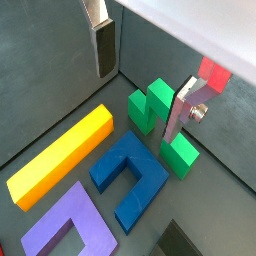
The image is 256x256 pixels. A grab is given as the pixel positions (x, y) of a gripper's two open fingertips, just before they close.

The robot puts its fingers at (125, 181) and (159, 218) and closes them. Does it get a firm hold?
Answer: Yes

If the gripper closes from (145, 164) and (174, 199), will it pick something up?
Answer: No

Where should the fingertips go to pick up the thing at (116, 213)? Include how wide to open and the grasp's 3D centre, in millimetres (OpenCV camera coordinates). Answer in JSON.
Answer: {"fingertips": [[106, 145], [128, 181]], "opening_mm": 74, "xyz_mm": [-16, 49, 306]}

